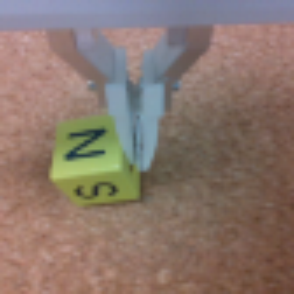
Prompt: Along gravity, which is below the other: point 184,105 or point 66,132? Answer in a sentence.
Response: The one that's lower is point 184,105.

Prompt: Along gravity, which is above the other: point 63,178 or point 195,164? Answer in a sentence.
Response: The one that's higher is point 63,178.

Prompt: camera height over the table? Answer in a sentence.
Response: The camera is 18.1 cm above the table.

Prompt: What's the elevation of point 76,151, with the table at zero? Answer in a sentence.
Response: Measured up from the table, point 76,151 is at 3.9 cm.

